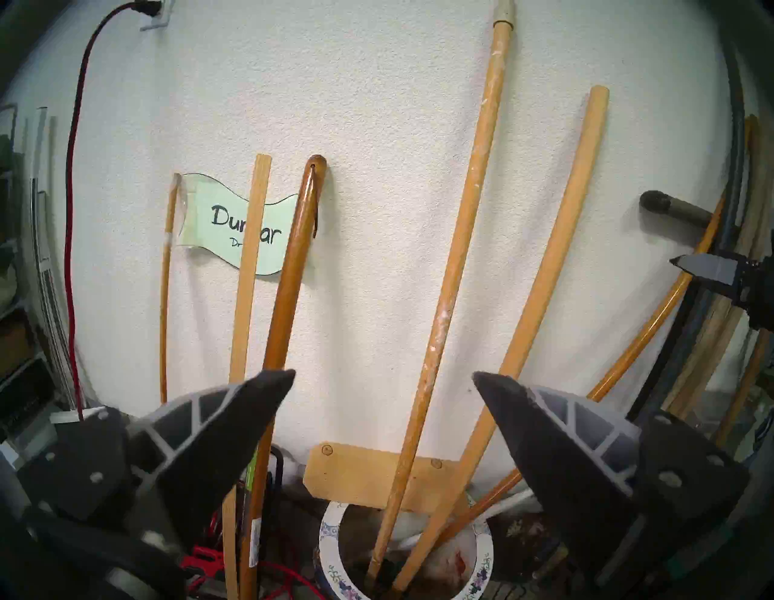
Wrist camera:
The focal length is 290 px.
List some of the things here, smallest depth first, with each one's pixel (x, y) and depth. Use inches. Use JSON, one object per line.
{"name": "wooden pole", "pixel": [504, 21], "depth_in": 12.9}
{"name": "flat wooden stick", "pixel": [252, 228], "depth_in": 14.3}
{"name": "flat wooden stick", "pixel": [568, 214], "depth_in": 15.4}
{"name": "wooden pole", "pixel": [300, 236], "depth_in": 16.4}
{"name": "white floral ceramic pot", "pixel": [331, 574], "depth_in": 18.0}
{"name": "light green paper sign", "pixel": [214, 220], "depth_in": 19.2}
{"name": "wooden board", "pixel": [361, 476], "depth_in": 25.4}
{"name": "black hose", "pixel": [273, 487], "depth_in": 26.0}

